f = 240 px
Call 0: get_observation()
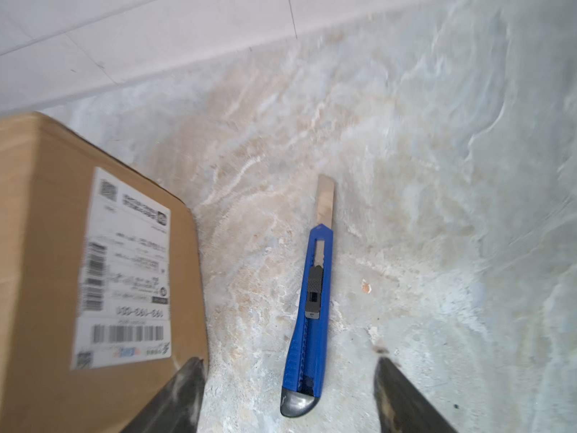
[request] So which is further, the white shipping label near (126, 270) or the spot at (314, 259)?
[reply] the spot at (314, 259)
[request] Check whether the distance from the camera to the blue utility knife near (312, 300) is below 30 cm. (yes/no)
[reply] yes
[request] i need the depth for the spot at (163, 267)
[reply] 21.4 cm
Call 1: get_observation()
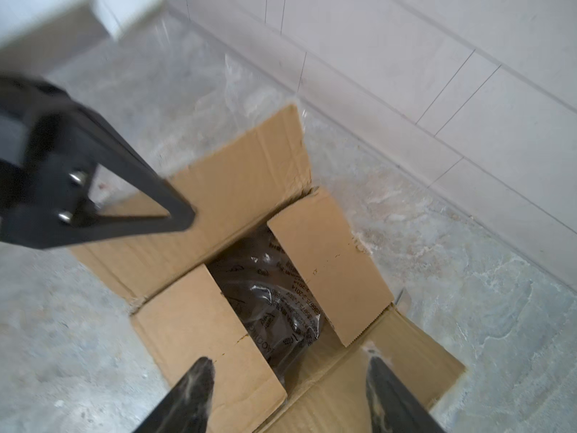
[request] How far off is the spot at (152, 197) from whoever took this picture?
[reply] 14.5 cm
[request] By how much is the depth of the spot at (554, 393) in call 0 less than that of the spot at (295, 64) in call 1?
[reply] 34.1 cm
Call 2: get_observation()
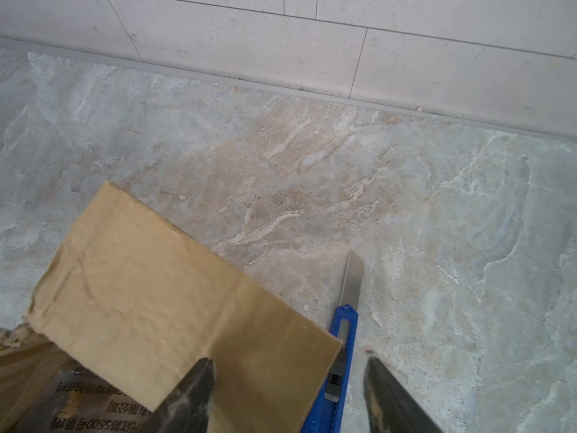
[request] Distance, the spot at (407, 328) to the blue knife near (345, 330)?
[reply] 6.6 cm
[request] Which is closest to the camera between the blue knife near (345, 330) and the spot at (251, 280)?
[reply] the spot at (251, 280)
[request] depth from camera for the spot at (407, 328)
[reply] 24.9 cm
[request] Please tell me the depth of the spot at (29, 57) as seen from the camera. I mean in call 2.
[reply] 38.5 cm
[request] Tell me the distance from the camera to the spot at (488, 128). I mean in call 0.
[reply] 24.1 cm
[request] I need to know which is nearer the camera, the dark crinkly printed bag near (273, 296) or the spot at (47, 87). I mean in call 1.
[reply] the spot at (47, 87)
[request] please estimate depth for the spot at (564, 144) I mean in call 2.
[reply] 32.3 cm
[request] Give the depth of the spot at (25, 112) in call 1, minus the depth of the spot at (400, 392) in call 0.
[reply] 2.1 cm
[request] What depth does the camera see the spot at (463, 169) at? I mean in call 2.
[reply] 31.1 cm
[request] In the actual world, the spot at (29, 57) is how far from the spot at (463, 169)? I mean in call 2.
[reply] 64.6 cm
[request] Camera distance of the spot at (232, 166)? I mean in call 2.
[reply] 31.6 cm
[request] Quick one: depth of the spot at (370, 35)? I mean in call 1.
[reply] 39.9 cm
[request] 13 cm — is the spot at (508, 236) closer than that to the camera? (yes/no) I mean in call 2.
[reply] no
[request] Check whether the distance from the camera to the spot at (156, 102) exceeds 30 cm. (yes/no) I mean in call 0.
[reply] yes
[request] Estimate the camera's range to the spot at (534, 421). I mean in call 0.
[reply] 16.6 cm
